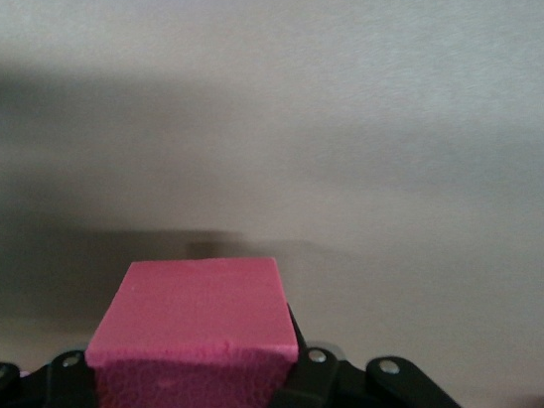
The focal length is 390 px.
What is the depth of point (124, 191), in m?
0.192
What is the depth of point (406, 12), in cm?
17.0
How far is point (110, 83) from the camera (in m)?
0.182
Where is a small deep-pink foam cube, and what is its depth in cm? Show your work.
Location: (194, 339)
Endpoints: (93, 336), (295, 336)
Size in pixels = 295 - 93 = 202 px
True size ≈ 5.9 cm
Distance = focal length × true size / size in pixels = 390 × 5.9 / 202 = 11.4 cm
